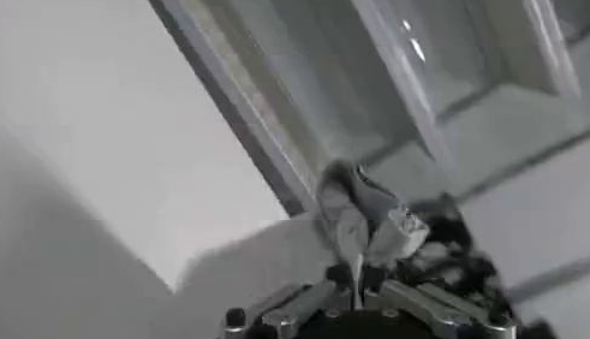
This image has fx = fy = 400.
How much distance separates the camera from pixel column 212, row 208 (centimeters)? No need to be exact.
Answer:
Roughly 48 centimeters
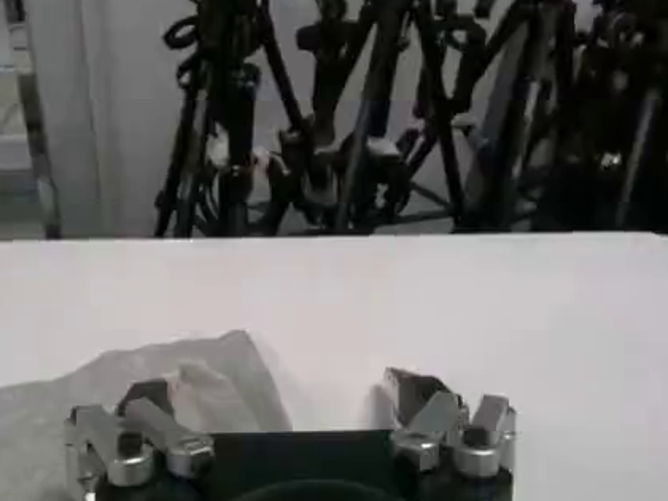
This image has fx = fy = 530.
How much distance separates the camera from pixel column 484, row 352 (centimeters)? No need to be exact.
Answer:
Roughly 26 centimeters
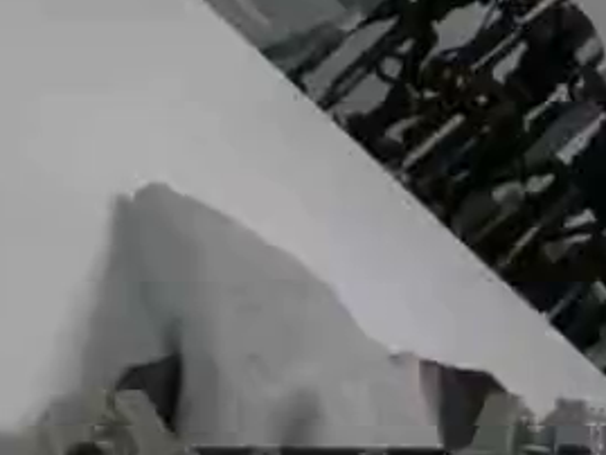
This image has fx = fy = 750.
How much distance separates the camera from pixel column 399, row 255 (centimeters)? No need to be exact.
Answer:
Roughly 54 centimeters
